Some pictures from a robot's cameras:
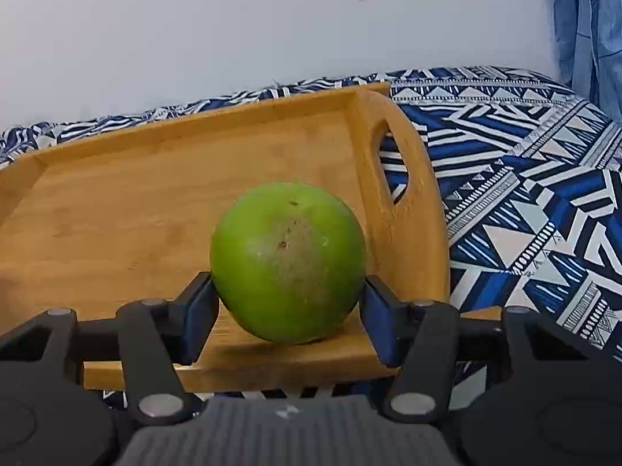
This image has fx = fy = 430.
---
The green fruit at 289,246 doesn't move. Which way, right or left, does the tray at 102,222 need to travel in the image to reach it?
right
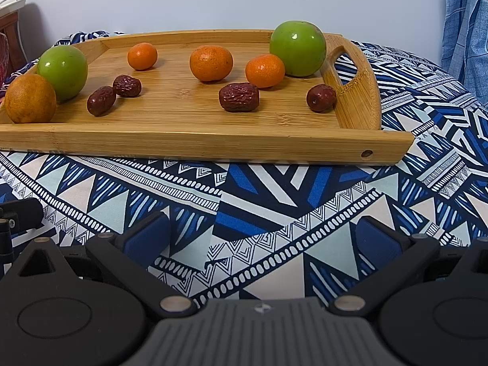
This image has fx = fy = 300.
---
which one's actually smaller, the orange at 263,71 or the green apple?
the orange
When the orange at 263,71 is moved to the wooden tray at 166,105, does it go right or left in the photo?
left
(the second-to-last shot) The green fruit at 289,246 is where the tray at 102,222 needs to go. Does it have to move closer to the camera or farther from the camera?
closer
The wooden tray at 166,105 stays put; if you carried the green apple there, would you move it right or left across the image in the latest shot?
left
